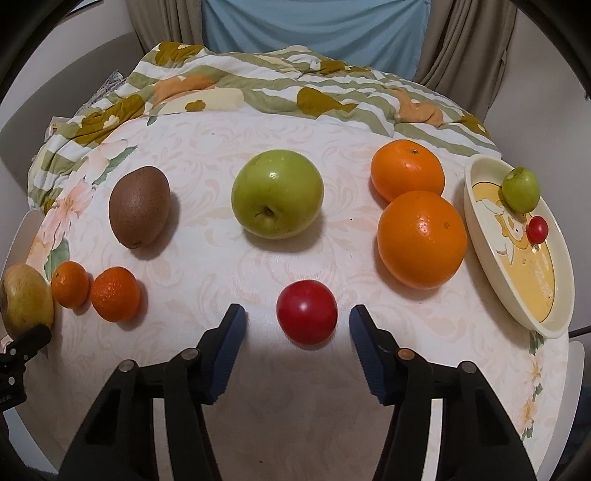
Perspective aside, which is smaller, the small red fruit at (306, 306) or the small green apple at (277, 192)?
small red fruit
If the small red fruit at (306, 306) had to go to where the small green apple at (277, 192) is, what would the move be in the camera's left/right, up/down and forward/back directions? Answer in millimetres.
14 to the left / 55 up / 9 forward
